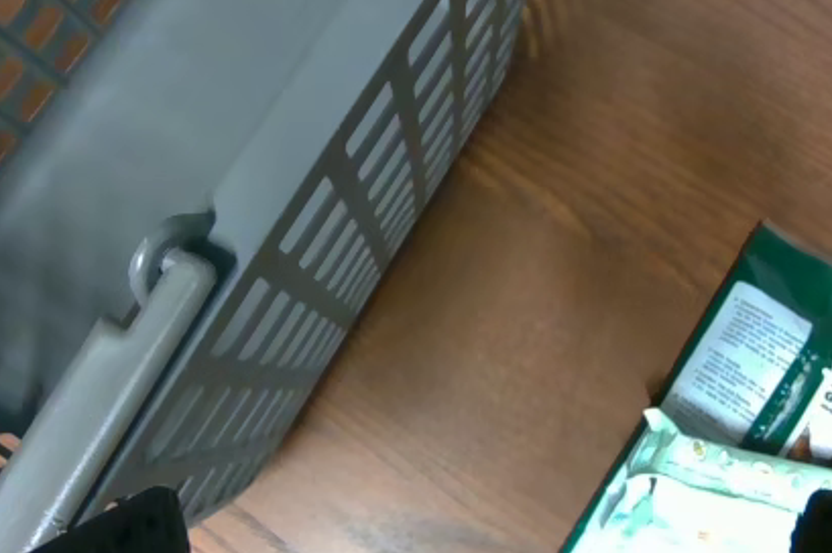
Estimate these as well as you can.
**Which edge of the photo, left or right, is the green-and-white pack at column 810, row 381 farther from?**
Left

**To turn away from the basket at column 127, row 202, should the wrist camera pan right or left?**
Right

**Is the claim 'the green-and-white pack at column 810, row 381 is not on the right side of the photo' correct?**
No

